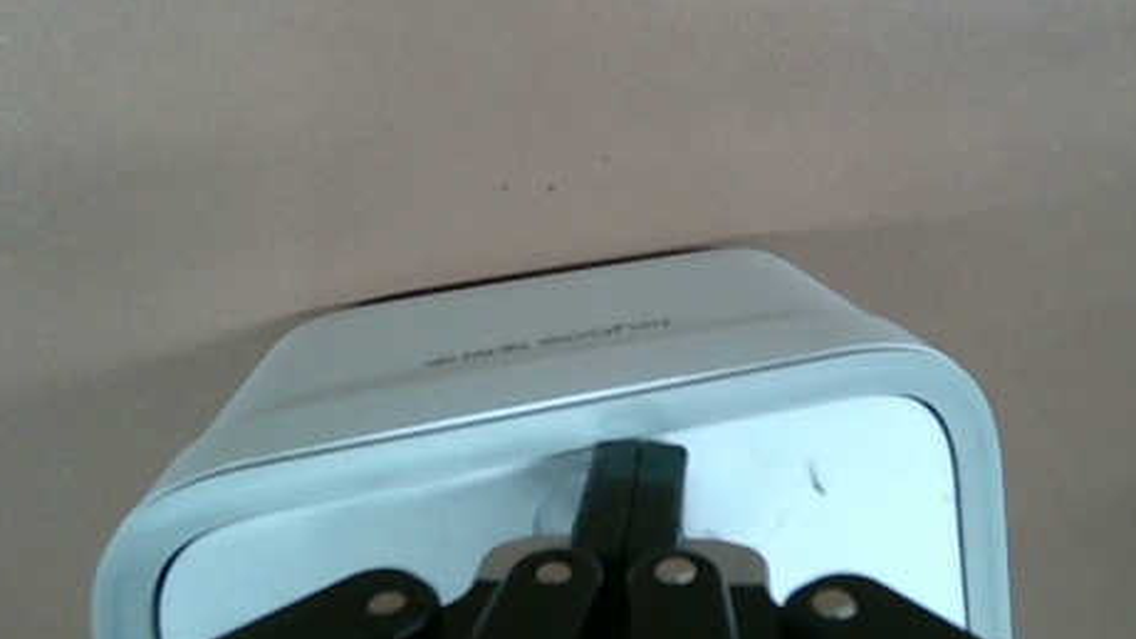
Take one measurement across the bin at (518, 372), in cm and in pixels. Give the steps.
Physical size ~ 13.9 cm
Opposite edges: (161, 475), (997, 444)
Apparent size = sqrt((997 - 161)**2 + (475 - 444)**2) = 837 px
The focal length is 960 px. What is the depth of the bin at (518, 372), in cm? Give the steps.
Distance = focal length * physical size / apparent size = 960 * 13.9 / 837 = 15.9 cm
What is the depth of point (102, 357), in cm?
24.3
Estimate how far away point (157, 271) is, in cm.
24.3
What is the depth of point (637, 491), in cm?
14.5
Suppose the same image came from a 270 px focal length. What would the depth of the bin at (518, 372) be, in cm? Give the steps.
Distance = focal length * physical size / apparent size = 270 * 13.9 / 837 = 4.5 cm
